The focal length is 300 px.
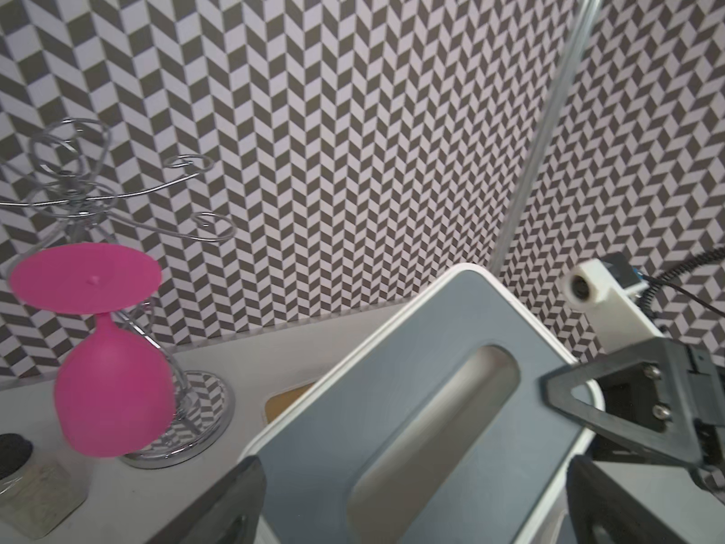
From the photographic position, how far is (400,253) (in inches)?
30.09

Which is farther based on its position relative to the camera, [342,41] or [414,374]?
[342,41]

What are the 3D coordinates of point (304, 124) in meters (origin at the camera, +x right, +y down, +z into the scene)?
(-0.091, -0.227, 0.531)

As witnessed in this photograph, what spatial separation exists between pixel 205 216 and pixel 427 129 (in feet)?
1.46

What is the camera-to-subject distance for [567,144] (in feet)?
2.23

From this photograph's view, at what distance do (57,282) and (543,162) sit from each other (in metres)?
0.88

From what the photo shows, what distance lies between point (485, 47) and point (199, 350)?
0.77 meters

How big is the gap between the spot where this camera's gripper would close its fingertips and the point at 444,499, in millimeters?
69

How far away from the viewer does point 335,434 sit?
14.2 cm

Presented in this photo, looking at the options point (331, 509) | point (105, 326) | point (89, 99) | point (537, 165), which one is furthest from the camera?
point (537, 165)

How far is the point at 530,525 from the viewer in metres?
0.13

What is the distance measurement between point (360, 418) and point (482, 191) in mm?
756

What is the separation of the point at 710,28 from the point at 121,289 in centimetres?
87.5

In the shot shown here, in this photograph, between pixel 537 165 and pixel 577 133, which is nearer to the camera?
pixel 577 133

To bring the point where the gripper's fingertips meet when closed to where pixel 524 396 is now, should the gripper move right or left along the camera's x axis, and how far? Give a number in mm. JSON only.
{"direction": "right", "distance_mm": 79}

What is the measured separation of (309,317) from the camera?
0.73 meters

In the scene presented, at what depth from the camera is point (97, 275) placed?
0.24 metres

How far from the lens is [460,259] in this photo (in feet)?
2.85

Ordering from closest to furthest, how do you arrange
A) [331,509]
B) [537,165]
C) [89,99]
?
[331,509]
[89,99]
[537,165]

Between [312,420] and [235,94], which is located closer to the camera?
[312,420]

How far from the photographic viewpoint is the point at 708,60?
0.46m

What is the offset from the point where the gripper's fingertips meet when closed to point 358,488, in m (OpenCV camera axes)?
(-0.013, 0.043, 0.051)

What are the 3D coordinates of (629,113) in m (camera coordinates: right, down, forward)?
(0.538, -0.300, 0.569)

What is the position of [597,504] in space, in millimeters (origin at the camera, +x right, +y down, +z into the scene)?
(57, 53, 65)

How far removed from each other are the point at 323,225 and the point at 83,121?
35.0 cm

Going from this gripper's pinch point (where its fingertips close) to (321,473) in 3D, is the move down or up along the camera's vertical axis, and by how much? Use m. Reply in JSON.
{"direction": "down", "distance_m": 0.030}

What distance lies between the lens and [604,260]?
21.9cm
